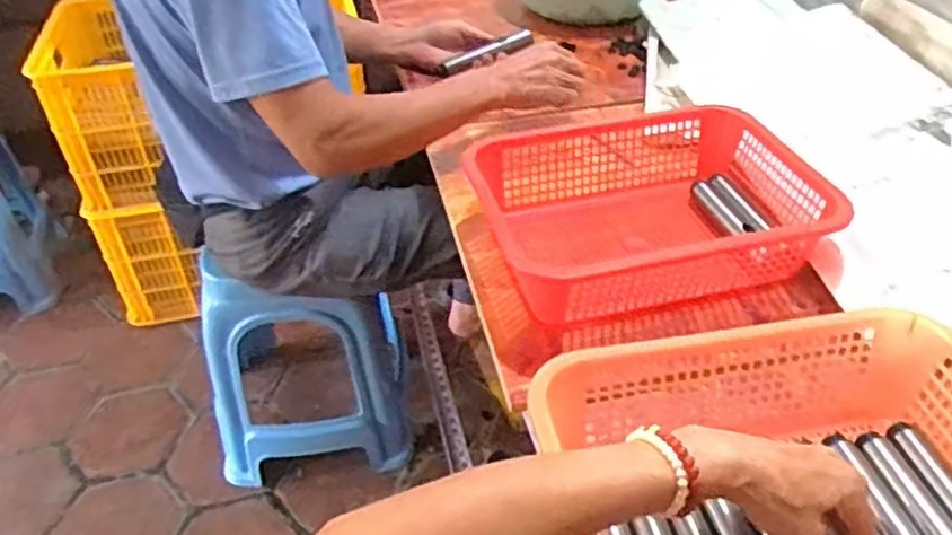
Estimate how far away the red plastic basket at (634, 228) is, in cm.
80.1
